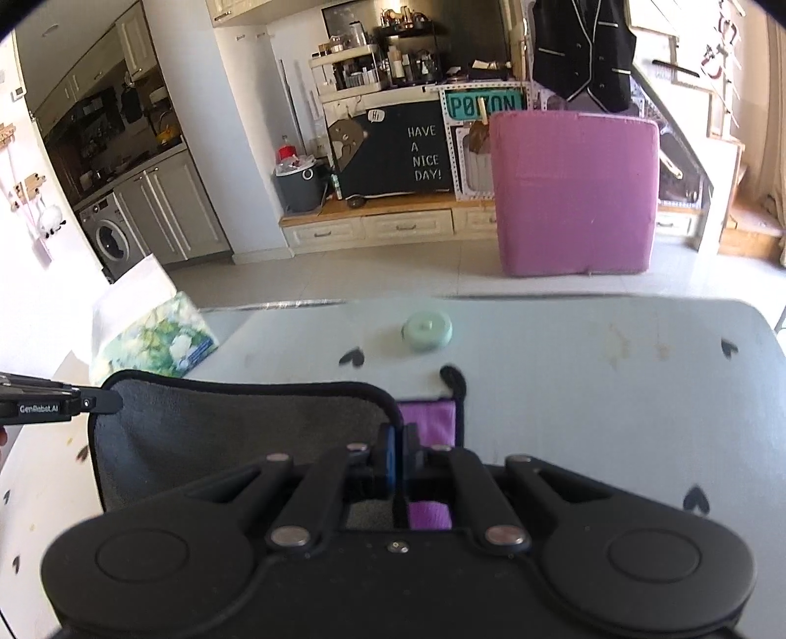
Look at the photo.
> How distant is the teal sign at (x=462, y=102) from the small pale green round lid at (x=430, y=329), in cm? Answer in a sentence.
The 3D distance between the small pale green round lid at (x=430, y=329) and the teal sign at (x=462, y=102) comes to 145.4 centimeters.
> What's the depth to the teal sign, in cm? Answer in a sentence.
Relative to the camera, the teal sign sits at a depth of 136.4 centimeters.
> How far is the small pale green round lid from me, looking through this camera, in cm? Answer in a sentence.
The distance from the camera to the small pale green round lid is 37.5 centimeters.
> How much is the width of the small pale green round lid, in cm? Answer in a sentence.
The real width of the small pale green round lid is roughly 5.2 centimeters.
